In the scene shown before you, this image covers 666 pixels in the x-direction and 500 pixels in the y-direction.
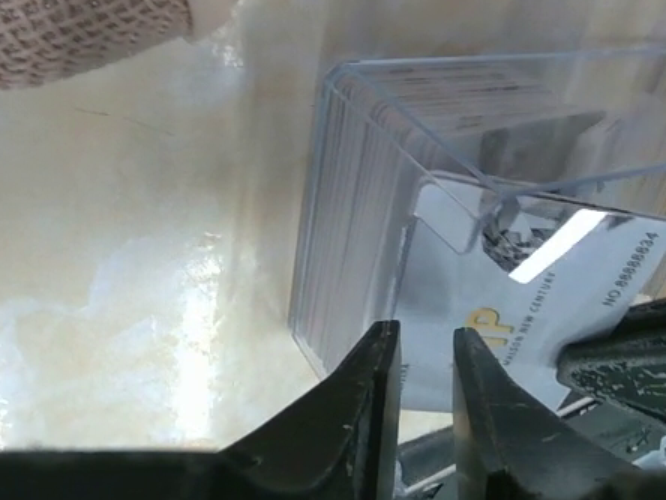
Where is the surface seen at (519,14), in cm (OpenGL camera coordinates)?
(5.1, 6.5, -17.4)

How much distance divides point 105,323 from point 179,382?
3.5 centimetres

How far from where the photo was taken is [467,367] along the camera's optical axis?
0.111 metres

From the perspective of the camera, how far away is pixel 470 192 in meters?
0.127

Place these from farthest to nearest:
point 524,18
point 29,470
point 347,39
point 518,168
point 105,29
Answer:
1. point 524,18
2. point 347,39
3. point 518,168
4. point 105,29
5. point 29,470

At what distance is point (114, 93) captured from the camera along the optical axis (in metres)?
0.137

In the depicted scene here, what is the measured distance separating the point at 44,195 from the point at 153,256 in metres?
0.030

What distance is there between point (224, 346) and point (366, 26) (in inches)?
3.91

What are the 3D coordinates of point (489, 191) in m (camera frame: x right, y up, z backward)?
(0.031, 0.012, -0.126)

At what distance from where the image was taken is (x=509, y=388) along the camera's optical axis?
0.330ft

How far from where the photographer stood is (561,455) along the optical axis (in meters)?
0.073

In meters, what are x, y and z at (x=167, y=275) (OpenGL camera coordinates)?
(-0.041, -0.007, -0.170)

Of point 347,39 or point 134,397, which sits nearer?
point 347,39

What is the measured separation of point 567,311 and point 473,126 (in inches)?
1.92

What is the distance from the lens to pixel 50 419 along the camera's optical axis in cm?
18.0

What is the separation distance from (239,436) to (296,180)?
0.100 m

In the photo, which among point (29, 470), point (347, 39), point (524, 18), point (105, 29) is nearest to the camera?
point (29, 470)

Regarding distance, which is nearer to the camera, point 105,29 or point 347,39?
point 105,29

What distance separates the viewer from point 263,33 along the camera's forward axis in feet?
0.469

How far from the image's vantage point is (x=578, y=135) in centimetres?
14.8

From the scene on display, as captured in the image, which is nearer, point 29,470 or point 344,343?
point 29,470

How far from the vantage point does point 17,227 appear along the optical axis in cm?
14.4
